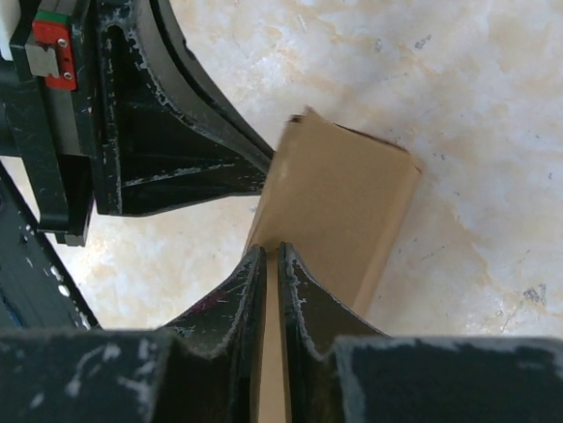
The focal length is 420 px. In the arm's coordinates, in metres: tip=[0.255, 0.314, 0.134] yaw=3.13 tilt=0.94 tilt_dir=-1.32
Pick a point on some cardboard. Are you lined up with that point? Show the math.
Cardboard: at (341, 181)
Spot straight below the gripper: (338, 231)
Error right in the image: about 0.024 m
Error up in the image: about 0.024 m
Image right, in the arm's axes = (cos(yaw), sin(yaw)) = (cos(3.13), sin(3.13)) = (-1.000, 0.012)
Image up, in the arm's axes = (-sin(yaw), cos(yaw)) = (-0.012, -1.000)
Move = error right * image right + error up * image up = 0.024 * (-1.000, 0.012) + 0.024 * (-0.012, -1.000) = (-0.024, -0.024) m
Target = tip + move = (0.255, 0.314) + (-0.024, -0.024) = (0.231, 0.290) m
Length of the move = sqrt((-0.024)^2 + (-0.024)^2) = 0.034 m
Lined up (within 0.02 m)? 0.034 >= 0.02, so no
